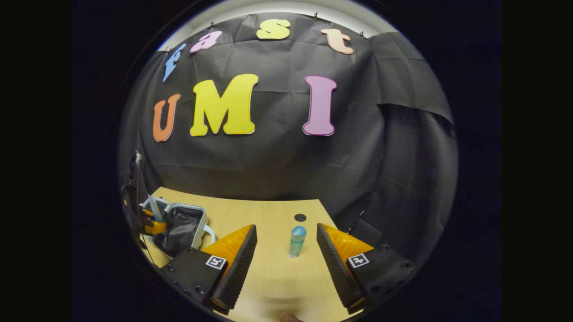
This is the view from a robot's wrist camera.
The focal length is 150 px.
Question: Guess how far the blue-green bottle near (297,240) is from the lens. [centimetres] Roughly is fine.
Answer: 34 centimetres

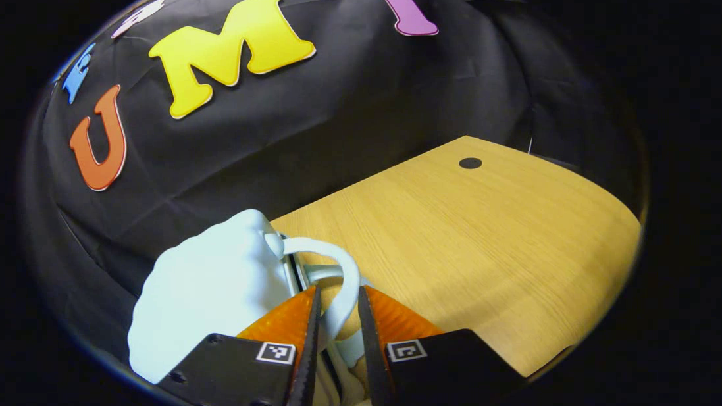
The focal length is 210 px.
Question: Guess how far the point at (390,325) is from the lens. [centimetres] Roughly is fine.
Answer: 9 centimetres

